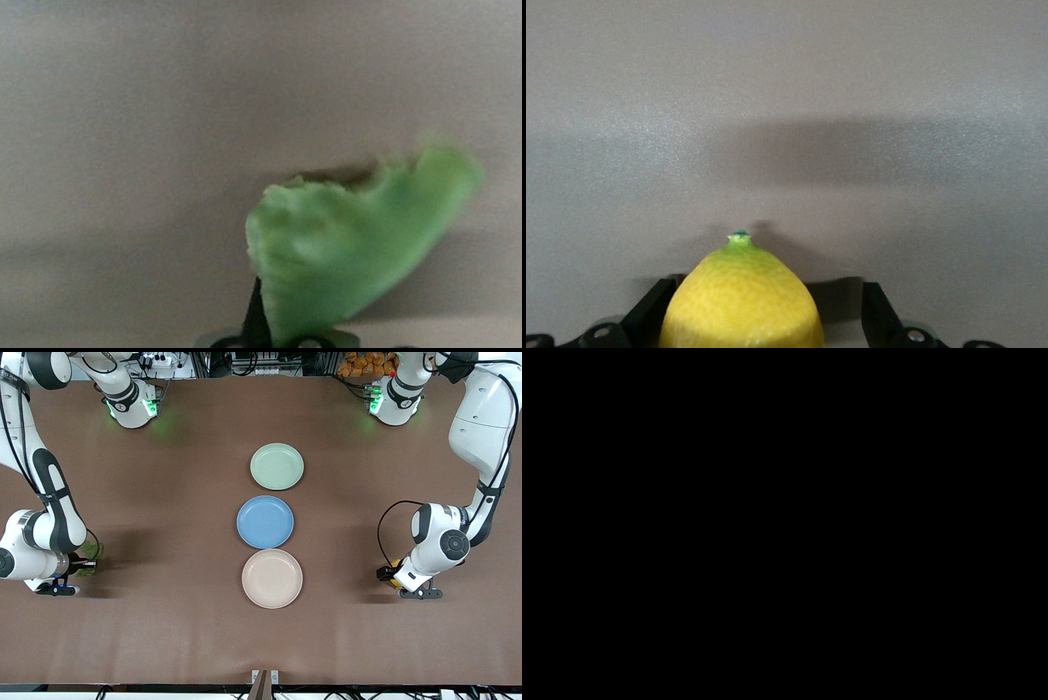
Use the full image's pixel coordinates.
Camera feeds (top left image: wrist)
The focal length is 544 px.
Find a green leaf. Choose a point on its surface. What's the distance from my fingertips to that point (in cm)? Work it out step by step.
Where the fingertips would meet: pixel (285, 302), depth ~ 16.4 cm
Green leaf: pixel (353, 244), depth ~ 13.4 cm
Forward = object depth - fingertip depth = 13.4 - 16.4 = -3.0 cm
Right of the fingertips ~ 1.9 cm
Down from the fingertips ~ -2.6 cm
Distance = sqrt(forward**2 + right**2 + down**2) = sqrt((-3.0)**2 + 1.9**2 + (-2.6)**2) = 4.4 cm
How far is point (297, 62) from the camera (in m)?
0.133
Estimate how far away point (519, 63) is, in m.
0.131
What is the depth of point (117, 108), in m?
0.139
